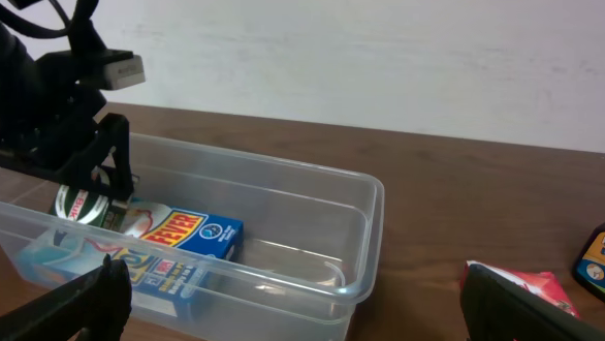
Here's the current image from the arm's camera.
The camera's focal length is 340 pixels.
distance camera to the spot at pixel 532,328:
0.069 metres.
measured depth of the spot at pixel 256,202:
0.327 metres.
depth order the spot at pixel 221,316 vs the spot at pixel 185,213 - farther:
The spot at pixel 185,213.
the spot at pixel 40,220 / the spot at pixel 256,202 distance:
0.169 metres.
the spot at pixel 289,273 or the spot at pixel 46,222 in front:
The spot at pixel 46,222.
